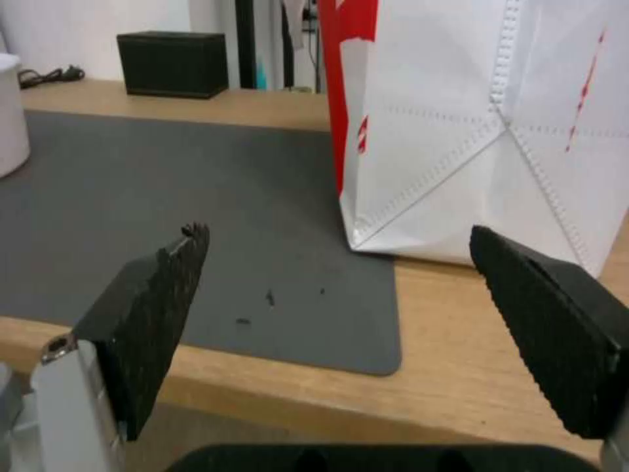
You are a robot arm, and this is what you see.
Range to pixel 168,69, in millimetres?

678 mm

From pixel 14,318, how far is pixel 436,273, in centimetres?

32.5 cm

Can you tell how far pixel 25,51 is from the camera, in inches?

33.1 in

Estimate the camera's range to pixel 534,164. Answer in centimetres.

22.3 cm

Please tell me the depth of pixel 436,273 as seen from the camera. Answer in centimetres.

26.9 cm

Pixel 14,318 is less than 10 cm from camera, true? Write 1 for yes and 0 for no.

0

